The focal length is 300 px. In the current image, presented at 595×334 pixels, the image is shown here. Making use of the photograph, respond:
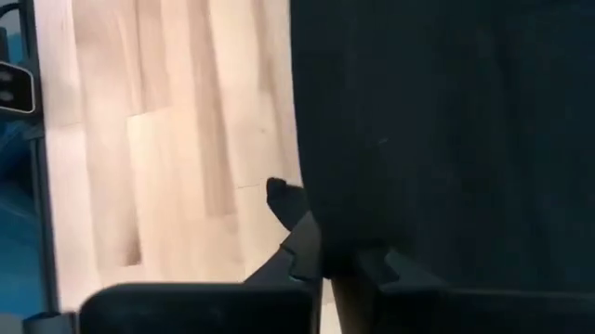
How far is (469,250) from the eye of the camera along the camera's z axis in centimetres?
20.3

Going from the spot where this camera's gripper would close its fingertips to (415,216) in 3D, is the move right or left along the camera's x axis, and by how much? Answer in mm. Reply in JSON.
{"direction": "right", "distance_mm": 70}

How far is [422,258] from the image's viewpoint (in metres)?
0.203

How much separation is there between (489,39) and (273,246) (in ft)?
0.715

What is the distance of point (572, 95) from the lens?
199 mm

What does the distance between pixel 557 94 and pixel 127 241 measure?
0.351m

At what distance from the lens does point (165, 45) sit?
264 millimetres

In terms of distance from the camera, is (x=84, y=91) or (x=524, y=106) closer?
(x=524, y=106)

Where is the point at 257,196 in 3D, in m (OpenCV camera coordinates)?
(-0.032, 0.021, 0.240)

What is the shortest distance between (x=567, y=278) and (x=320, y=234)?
208 millimetres

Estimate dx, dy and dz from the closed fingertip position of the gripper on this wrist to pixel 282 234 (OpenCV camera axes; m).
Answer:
(-0.022, 0.031, 0.124)

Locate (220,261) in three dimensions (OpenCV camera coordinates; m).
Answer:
(-0.062, 0.074, 0.242)

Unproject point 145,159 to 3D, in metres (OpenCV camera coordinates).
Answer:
(-0.134, -0.010, 0.264)

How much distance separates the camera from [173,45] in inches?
10.34

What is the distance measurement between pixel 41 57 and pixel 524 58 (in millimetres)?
419

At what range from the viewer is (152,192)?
10.28 inches

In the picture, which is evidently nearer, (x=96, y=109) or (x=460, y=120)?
(x=460, y=120)

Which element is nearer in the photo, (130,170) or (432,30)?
(432,30)

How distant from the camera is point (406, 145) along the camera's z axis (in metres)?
0.208

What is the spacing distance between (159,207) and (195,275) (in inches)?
2.61

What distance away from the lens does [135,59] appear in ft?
0.886

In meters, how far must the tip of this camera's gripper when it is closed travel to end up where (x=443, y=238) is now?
0.134

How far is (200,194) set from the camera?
0.251 m

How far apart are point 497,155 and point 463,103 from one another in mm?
43

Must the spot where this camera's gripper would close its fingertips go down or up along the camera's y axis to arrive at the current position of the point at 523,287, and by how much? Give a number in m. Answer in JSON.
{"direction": "down", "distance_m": 0.059}
